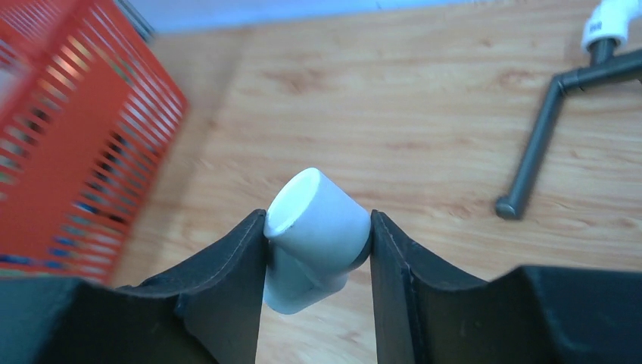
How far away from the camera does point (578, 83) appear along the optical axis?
355mm

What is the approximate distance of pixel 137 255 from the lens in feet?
1.596

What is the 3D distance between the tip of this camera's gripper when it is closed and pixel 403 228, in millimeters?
254

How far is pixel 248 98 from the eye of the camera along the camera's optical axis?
55.8 centimetres

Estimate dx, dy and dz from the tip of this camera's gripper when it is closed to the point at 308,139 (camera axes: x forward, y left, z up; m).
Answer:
(0.328, 0.007, 0.077)

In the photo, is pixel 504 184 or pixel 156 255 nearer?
pixel 504 184

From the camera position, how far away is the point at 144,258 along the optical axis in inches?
18.88

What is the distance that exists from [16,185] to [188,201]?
20.0 cm

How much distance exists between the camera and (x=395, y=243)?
0.334ft

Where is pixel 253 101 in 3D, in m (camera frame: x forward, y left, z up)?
(0.551, 0.109, 0.134)

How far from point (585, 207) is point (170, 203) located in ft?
1.759

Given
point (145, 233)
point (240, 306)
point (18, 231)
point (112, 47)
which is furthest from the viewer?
point (145, 233)

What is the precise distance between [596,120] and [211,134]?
526 mm

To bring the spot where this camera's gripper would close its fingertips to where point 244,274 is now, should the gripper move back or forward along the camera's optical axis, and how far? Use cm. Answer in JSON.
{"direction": "back", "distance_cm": 5.0}

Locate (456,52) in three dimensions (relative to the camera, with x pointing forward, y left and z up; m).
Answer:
(0.460, -0.199, 0.182)

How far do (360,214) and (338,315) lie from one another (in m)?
0.266

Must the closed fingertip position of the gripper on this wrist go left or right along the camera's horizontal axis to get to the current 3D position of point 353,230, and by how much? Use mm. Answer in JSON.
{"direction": "right", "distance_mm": 20}

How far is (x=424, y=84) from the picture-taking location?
45.5 cm

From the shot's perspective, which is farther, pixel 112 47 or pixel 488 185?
pixel 112 47

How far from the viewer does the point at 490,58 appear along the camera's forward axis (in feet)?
1.438

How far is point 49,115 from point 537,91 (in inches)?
22.91

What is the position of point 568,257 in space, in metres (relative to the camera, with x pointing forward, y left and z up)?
(0.314, -0.245, -0.075)

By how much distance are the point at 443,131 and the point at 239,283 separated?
0.379m

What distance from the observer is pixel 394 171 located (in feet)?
1.351

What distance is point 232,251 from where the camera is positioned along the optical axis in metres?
0.097

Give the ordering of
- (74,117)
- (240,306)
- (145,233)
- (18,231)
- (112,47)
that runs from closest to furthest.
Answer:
(240,306) < (18,231) < (74,117) < (112,47) < (145,233)

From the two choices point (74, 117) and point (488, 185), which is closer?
point (488, 185)
